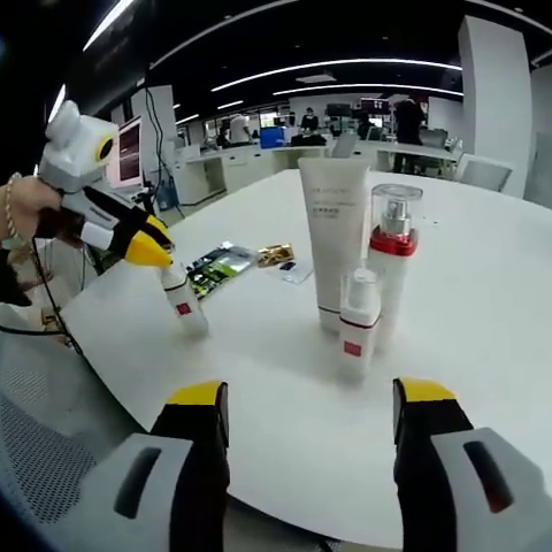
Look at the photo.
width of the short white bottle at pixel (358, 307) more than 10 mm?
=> Yes
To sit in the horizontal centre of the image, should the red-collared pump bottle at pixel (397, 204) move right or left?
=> Left
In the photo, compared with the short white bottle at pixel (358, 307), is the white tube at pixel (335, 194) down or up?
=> Up
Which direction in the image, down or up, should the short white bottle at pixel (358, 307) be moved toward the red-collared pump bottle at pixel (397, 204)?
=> Up
